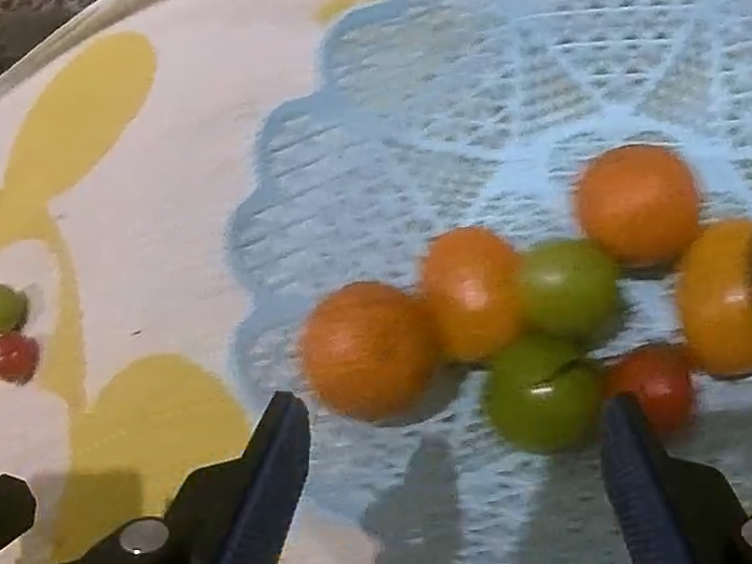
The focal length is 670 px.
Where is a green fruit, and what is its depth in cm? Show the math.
Location: (542, 389)
Edge pixels: (527, 450), (557, 339)
Apparent size = sqrt((557 - 527)**2 + (450 - 339)**2) = 115 px
True size ~ 3.2 cm
Distance from the camera = focal length * true size / apparent size = 670 * 3.2 / 115 = 18.6 cm
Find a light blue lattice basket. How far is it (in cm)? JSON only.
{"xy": [465, 96], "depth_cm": 23.8}
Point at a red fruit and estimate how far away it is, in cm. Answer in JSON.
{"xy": [657, 374], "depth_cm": 16.7}
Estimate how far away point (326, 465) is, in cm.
16.5
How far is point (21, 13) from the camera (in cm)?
47.2
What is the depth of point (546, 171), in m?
0.23
